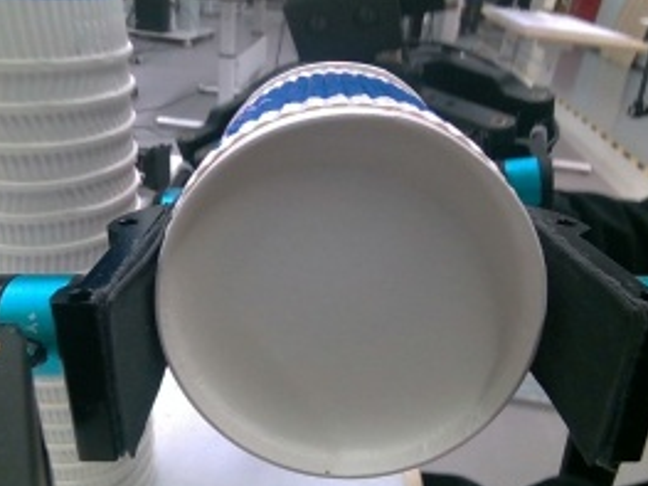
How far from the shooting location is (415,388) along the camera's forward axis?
0.090m

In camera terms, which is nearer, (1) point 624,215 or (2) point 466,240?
(2) point 466,240

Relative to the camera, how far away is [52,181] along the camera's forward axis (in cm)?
20.1

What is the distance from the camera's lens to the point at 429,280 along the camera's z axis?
0.279 ft

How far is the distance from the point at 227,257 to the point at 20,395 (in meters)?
0.034

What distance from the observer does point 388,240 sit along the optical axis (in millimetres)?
83

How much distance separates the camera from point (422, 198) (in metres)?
0.081

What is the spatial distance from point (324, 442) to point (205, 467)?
0.971 ft

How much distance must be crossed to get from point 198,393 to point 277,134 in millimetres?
44

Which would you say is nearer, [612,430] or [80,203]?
[612,430]

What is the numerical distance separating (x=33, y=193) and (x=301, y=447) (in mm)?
164

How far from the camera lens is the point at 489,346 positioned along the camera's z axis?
0.290 feet

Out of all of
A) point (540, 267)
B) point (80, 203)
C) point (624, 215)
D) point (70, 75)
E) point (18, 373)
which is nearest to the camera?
point (18, 373)

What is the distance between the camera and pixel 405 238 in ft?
0.271

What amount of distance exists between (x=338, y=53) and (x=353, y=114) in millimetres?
141

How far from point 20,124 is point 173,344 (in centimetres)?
14.6

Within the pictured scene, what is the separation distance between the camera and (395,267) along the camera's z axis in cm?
8.4

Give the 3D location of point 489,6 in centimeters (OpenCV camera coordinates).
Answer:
(95.4, -137.3, 313.3)

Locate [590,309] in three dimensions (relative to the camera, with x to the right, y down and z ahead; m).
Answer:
(0.040, 0.010, 0.083)

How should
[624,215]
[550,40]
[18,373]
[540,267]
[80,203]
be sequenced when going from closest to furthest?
[18,373] < [540,267] < [80,203] < [624,215] < [550,40]

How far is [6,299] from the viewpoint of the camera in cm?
8.1

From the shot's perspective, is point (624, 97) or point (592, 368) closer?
point (592, 368)

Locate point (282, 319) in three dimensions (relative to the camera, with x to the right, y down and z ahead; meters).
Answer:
(-0.007, 0.012, 0.086)
